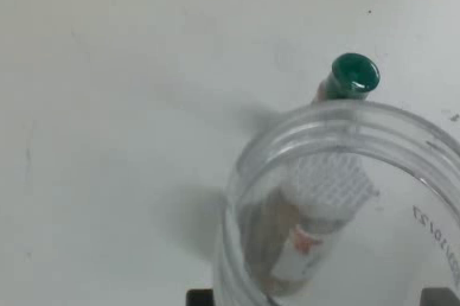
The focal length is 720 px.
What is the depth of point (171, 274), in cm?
52.9
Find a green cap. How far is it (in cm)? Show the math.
Location: (355, 76)
Edge pixels: (330, 75), (378, 75)
Span in pixels = 378 - 330 = 48 px
Actual span ≈ 3.7 cm
Depth = focal length · actual span / span in pixels = 720 · 3.7 / 48 = 55.5 cm
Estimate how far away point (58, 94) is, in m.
0.586
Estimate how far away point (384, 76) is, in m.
0.679
